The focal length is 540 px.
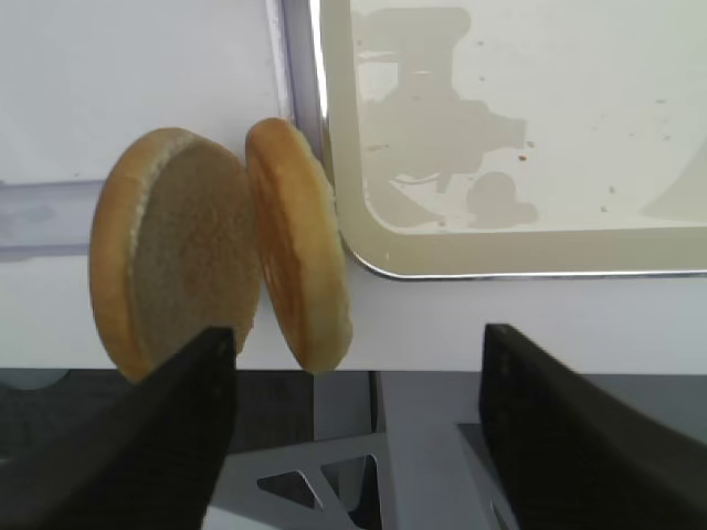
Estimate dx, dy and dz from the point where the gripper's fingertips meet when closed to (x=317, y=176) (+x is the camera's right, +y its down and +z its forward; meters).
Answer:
(-0.012, -0.047, 0.038)

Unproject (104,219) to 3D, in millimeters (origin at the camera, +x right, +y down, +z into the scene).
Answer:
(-68, -5, 149)

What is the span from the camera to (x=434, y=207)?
8.91 inches

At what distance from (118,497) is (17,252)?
0.773 ft

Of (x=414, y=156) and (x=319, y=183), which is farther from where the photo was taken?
(x=414, y=156)

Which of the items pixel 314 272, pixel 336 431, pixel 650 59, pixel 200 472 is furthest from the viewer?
pixel 336 431

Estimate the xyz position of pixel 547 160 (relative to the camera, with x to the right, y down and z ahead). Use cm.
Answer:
(7.6, -3.1, 21.4)

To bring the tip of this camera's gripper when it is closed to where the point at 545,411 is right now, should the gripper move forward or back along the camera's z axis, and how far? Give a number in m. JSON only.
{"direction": "back", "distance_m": 0.035}

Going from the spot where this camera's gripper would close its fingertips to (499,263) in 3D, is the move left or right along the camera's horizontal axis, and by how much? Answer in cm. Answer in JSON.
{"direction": "right", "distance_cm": 5.6}

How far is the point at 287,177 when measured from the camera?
0.517 ft

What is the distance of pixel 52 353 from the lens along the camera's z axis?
10.94 inches

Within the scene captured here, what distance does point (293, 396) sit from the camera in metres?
1.171

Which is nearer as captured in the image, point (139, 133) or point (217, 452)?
point (217, 452)

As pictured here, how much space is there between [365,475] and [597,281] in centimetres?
29.6

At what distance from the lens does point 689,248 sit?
0.209m

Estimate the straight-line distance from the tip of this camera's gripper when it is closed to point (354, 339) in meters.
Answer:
0.136

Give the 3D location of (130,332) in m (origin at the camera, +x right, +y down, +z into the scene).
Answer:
(-0.062, 0.026, 0.151)

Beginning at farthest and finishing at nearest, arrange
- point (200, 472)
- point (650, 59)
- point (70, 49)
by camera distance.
point (70, 49), point (650, 59), point (200, 472)

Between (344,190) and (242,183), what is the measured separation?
0.132 ft

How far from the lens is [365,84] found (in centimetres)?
21.2

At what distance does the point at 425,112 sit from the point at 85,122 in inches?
5.66

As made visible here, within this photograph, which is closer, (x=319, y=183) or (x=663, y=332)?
(x=319, y=183)

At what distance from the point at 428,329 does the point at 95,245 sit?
0.493 feet

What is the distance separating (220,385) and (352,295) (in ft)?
0.464

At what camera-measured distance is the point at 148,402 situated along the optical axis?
0.084 metres

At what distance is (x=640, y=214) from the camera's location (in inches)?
8.57

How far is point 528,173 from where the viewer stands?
217 millimetres
